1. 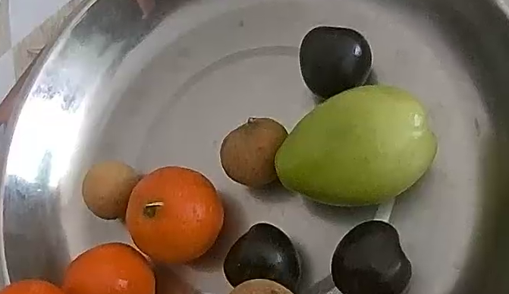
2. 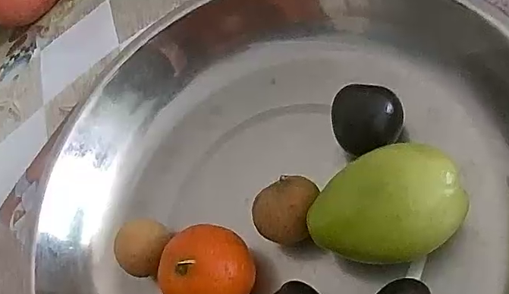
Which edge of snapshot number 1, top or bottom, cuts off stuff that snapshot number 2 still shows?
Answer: top
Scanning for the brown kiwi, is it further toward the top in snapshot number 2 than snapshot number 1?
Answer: no
